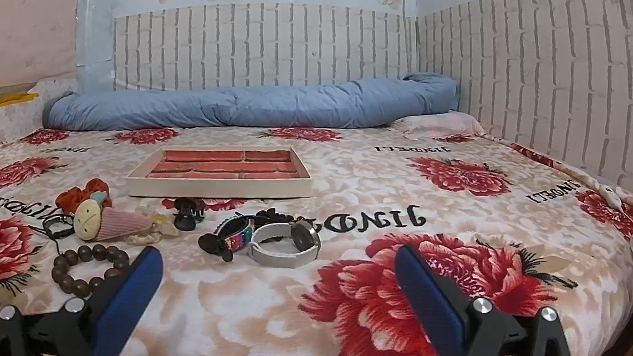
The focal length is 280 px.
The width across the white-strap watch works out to 7.9 cm.
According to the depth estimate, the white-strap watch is 31.1 cm from the camera.
